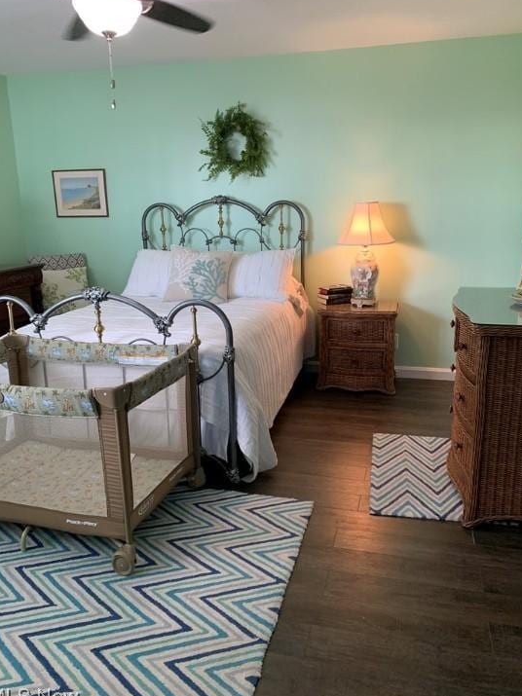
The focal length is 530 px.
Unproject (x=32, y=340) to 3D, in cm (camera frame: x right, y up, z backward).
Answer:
(-106, 4, -246)

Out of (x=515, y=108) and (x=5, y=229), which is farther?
(x=5, y=229)

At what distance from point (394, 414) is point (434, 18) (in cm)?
244

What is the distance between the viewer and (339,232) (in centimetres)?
410

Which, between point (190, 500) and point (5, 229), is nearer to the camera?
point (190, 500)

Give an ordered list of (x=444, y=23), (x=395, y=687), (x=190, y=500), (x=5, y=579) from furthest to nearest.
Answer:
(x=444, y=23), (x=190, y=500), (x=5, y=579), (x=395, y=687)

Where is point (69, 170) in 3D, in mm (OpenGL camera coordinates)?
(-1647, 1526, -4574)

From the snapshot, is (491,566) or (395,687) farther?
(491,566)

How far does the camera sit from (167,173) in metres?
4.34

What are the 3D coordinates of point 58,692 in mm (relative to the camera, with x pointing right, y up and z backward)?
(-568, -968, -1503)

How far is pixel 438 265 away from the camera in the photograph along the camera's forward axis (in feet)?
13.1

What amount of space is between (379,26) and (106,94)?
7.33 ft

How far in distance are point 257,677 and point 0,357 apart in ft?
5.57

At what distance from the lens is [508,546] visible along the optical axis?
6.95 feet

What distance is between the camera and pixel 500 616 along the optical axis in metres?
1.76

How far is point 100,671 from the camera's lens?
1.57 m

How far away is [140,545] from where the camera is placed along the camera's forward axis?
2.15 m

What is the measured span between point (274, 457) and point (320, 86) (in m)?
2.79

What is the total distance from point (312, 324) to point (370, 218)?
0.95 m

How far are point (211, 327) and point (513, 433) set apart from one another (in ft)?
5.17

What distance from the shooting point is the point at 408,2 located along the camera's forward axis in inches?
114

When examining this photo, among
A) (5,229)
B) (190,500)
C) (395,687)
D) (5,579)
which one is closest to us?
(395,687)

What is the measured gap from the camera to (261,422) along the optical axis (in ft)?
8.68
